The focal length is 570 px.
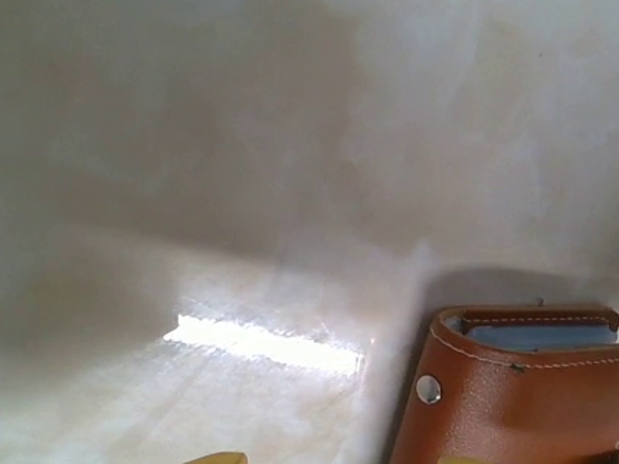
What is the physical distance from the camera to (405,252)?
128mm

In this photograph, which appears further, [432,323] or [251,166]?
[432,323]

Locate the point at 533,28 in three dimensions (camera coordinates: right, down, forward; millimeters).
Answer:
(48, -43, 121)

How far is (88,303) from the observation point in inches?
4.09

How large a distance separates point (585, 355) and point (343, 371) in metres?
0.059

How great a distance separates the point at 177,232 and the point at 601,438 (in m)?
0.130

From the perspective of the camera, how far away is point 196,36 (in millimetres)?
97

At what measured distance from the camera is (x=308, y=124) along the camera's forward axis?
10.9cm

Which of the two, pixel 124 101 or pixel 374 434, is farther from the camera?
pixel 374 434

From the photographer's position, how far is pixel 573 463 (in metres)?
0.150

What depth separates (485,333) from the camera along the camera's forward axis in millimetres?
133

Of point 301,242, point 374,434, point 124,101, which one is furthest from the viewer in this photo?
point 374,434

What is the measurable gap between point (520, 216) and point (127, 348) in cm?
9.6

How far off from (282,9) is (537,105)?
64 mm

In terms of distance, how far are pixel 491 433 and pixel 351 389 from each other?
35mm

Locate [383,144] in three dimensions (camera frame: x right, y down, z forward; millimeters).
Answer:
(15, -18, 117)

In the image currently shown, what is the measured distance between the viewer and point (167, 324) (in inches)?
4.38

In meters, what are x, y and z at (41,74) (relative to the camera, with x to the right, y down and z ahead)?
(-0.041, -0.024, 0.090)

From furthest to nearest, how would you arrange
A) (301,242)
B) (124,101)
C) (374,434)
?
1. (374,434)
2. (301,242)
3. (124,101)

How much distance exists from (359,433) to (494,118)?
8.3 cm

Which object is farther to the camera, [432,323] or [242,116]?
[432,323]

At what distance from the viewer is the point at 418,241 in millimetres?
128

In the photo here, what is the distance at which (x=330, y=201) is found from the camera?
4.58 inches
